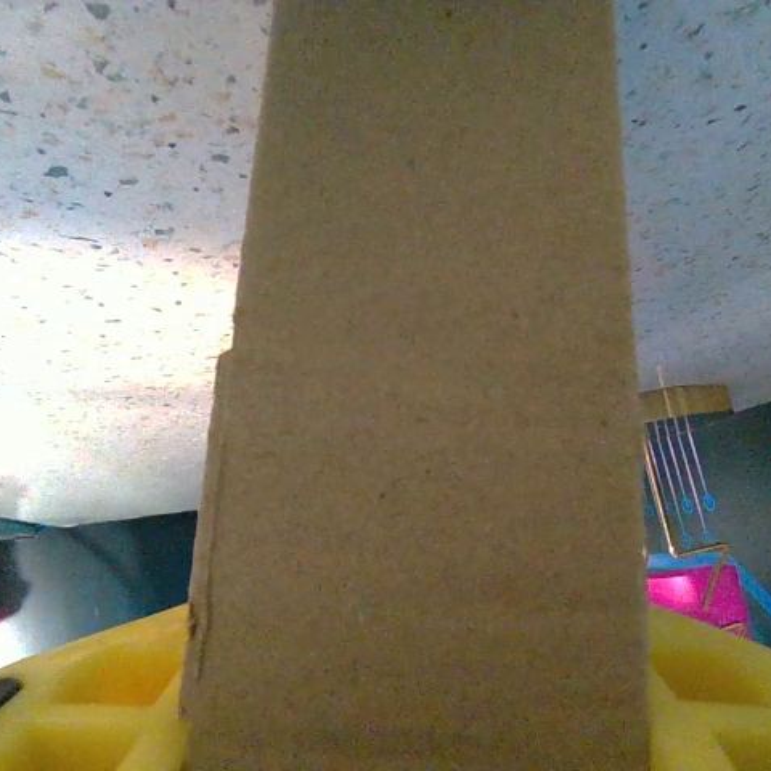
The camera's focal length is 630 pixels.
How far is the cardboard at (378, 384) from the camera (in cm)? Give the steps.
Real size ≈ 4.2 cm
Edges: (217, 384), (635, 384)
Size in the image = 635 - 217 = 418 px
Depth = focal length · real size / size in the image = 630 · 4.2 / 418 = 6.3 cm
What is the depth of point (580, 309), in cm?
6.4
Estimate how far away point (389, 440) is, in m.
0.06
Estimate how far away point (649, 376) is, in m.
0.38
